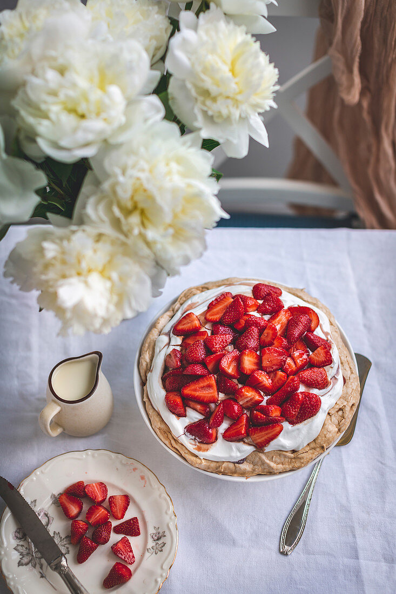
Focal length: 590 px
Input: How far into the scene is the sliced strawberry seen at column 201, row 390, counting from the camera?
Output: ~70.0 cm.
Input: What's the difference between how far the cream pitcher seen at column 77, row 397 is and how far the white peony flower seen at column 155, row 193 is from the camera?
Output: ~24.3 cm.
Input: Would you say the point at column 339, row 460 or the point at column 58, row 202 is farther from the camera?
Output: The point at column 339, row 460.
